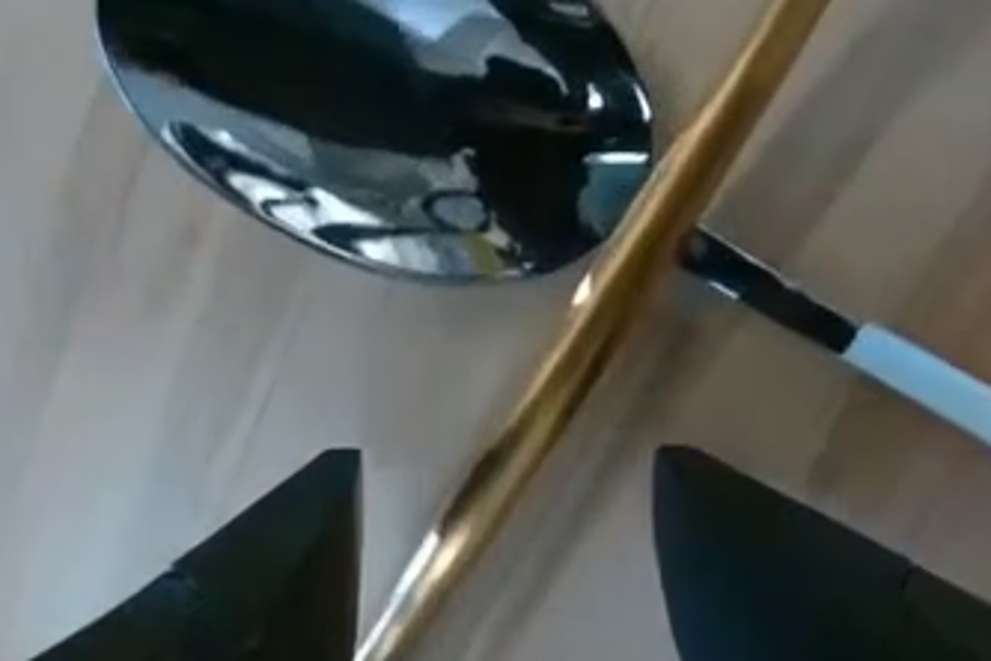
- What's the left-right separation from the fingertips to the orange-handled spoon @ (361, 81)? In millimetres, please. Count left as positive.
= +16
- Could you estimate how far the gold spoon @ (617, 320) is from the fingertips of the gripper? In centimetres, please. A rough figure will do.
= 2
